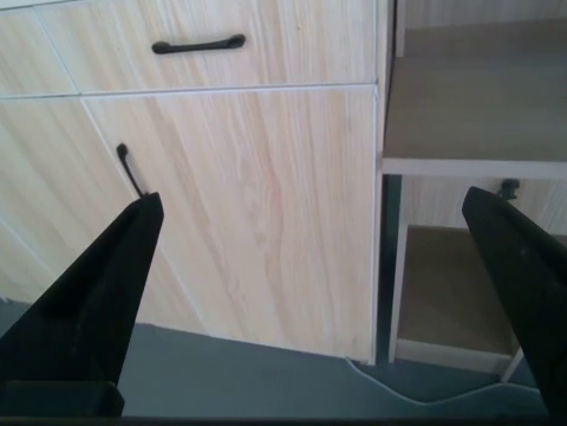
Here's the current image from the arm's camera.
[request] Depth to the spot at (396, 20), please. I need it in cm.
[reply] Its depth is about 62.7cm.
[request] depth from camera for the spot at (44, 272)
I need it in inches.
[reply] I'd estimate 35.2in.
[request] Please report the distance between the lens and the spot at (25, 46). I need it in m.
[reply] Its depth is about 0.492m.
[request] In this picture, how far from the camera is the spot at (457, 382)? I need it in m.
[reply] About 0.866m from the camera.
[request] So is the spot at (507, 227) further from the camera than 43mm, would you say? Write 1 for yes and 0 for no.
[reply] 1
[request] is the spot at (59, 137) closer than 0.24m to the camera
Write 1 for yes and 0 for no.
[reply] 0
